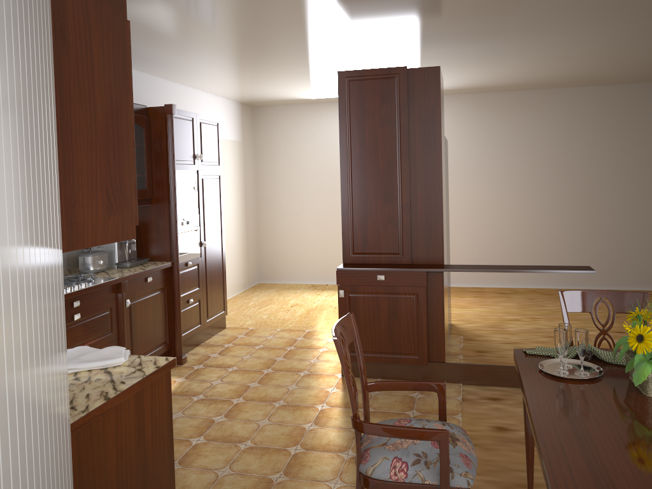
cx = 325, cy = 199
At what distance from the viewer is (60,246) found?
1.35 meters

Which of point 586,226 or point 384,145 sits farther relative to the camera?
point 586,226

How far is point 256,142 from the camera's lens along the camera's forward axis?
25.7 feet

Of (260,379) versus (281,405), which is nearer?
(281,405)

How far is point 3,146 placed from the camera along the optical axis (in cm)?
82

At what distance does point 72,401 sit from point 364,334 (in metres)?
2.55

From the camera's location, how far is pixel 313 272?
7.70 metres

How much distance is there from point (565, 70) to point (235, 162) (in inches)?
155

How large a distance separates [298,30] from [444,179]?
1.52 m

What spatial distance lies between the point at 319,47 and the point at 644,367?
3.33m

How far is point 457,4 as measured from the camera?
335cm

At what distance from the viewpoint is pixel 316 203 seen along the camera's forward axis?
765 centimetres

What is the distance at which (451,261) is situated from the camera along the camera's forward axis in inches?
286

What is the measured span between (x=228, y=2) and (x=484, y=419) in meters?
2.83

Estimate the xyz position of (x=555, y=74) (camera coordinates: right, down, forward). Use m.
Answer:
(2.41, -1.31, 5.90)

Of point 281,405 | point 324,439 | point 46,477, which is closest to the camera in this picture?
point 46,477

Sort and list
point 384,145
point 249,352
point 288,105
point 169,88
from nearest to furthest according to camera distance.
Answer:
point 384,145 < point 249,352 < point 169,88 < point 288,105

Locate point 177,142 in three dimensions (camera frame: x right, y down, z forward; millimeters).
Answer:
(-1203, -465, 4576)

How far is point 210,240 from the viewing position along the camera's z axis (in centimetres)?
512

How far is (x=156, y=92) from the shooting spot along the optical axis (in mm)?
5370

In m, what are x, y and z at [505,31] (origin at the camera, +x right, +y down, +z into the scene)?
(1.29, -1.20, 4.03)

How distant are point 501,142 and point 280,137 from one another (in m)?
2.91
